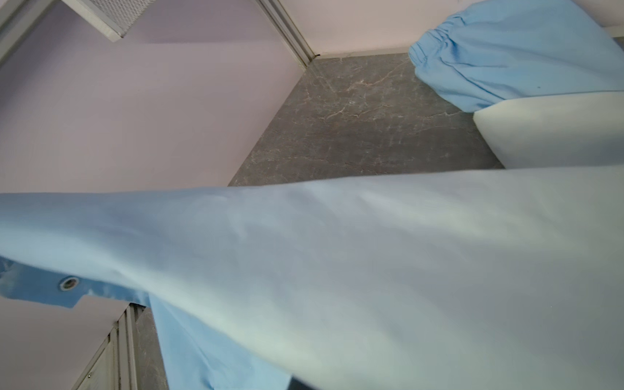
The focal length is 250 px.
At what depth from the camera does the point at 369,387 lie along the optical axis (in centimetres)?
6.6

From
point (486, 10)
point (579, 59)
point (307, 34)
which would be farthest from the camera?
point (307, 34)

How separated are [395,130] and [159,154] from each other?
1.643 ft

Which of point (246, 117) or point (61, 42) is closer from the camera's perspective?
point (61, 42)

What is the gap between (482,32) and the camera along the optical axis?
0.281 metres

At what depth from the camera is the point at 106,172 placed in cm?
51.0

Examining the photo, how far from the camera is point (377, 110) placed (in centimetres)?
38.8

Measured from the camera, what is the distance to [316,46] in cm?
61.3

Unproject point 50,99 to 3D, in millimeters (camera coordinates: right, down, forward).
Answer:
(-443, -152, 435)

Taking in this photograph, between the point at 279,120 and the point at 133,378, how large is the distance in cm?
54.8

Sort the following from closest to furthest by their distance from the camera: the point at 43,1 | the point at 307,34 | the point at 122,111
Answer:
the point at 43,1 < the point at 122,111 < the point at 307,34

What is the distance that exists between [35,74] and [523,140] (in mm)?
682

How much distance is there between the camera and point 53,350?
1.808 ft

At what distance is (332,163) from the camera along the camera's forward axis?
0.398m

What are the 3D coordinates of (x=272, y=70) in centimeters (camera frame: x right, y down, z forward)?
(-10.0, -30.1, 63.4)

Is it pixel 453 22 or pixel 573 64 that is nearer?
pixel 573 64

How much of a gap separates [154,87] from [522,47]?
606 mm

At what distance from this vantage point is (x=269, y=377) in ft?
0.779

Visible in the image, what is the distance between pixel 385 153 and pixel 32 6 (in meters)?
0.556

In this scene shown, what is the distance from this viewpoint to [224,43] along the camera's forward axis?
55.6 cm

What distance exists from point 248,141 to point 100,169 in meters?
0.307

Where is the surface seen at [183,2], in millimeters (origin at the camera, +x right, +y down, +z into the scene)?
(-252, -358, 491)

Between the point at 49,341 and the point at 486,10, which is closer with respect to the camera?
the point at 486,10
